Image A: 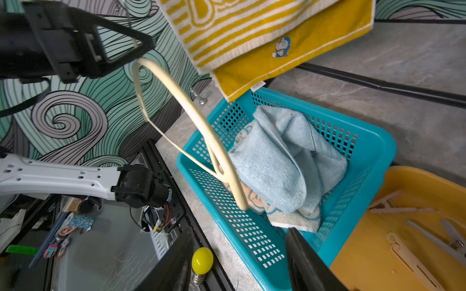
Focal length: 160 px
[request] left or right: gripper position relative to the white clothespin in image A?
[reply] left
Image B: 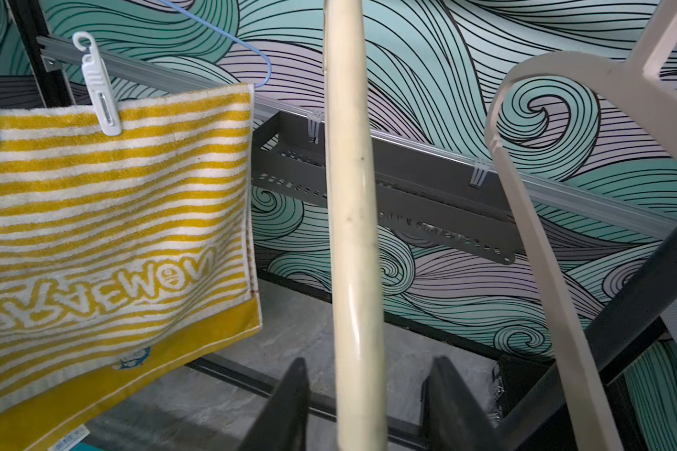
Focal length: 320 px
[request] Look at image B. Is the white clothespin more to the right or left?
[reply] left
